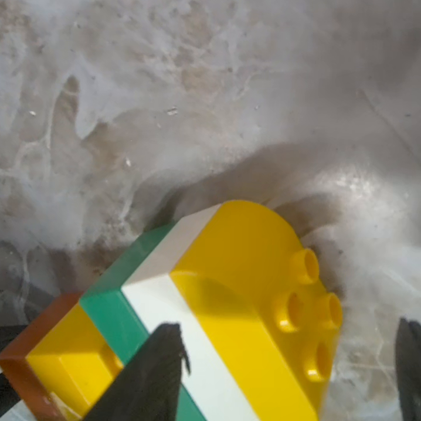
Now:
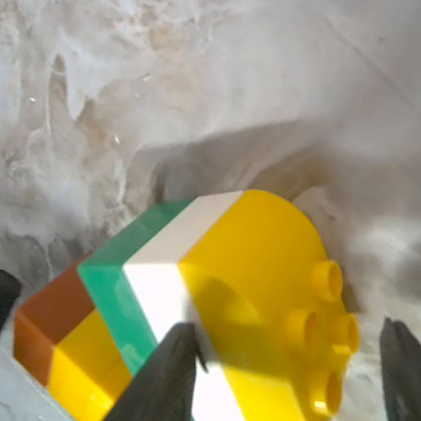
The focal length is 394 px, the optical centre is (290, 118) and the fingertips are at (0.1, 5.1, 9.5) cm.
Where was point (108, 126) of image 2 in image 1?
[121, 149]
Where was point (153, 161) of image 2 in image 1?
[167, 186]
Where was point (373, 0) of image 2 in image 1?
[406, 83]
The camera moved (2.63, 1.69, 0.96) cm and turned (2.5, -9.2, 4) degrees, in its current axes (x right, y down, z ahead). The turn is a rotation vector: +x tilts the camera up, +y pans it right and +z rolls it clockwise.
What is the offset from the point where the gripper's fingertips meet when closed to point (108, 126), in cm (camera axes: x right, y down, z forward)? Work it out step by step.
Same point in image 1: (121, 149)
Lens distortion: small
With the camera's turn undone = (121, 149) rotated by (-2.5, 9.2, -4) degrees = (194, 173)
Parallax in x = 194 − 108 = 86 px
Pixels from centre = 194 − 290 = -96 px
Depth = (focal length × move right − pixels from centre × move ahead) ÷ parallax = (394 × 2.63 − (-96) × 0.96) ÷ 86 = (1036.22 − (-92.16)) ÷ 86 = 1128.38 ÷ 86 = 13.1 cm
Right of the camera = (x − centre x) × depth ÷ focal length = (108 − 290) × 13.1 ÷ 394 = -6.1 cm
Down from the camera = (y − centre y) × depth ÷ focal length = (126 − 118) × 13.1 ÷ 394 = 0.3 cm
From the fingertips = (right, down, depth) − fingertips = (-6.1, 0.3, 13.1) − (0.1, 5.1, 9.5) = (-6.2, -4.8, 3.6) cm
Would closing now pinch that exact spot? no
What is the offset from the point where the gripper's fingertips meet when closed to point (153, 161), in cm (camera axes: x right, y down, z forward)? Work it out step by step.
Same point in image 1: (167, 186)
Lens distortion: small
With the camera's turn undone = (167, 186) rotated by (-2.5, 9.2, -4) degrees = (238, 207)
Parallax in x = 238 − 153 = 85 px
Pixels from centre = 238 − 290 = -52 px
Depth = (focal length × move right − pixels from centre × move ahead) ÷ parallax = (394 × 2.63 − (-52) × 0.96) ÷ 85 = (1036.22 − (-49.92)) ÷ 85 = 1086.14 ÷ 85 = 12.8 cm
Right of the camera = (x − centre x) × depth ÷ focal length = (153 − 290) × 12.8 ÷ 394 = -4.5 cm
Down from the camera = (y − centre y) × depth ÷ focal length = (161 − 118) × 12.8 ÷ 394 = 1.4 cm
From the fingertips = (right, down, depth) − fingertips = (-4.5, 1.4, 12.8) − (0.1, 5.1, 9.5) = (-4.6, -3.7, 3.3) cm
Would closing now pinch that exact spot? no
